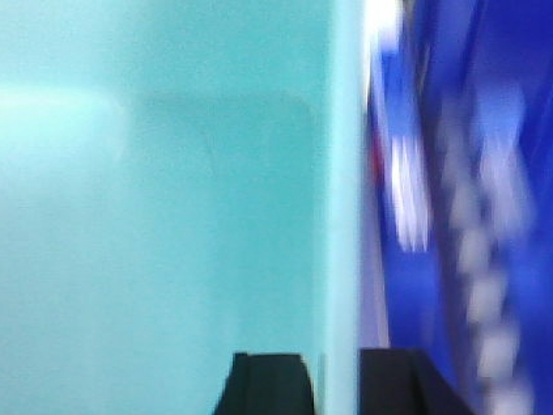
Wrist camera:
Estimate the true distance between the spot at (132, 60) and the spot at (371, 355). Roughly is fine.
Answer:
7 in
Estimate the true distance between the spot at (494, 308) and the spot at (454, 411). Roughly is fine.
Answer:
12 in
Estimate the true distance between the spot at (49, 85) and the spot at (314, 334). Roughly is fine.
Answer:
5 in
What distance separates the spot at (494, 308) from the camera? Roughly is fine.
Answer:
15 in
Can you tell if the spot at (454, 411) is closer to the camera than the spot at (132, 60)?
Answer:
yes
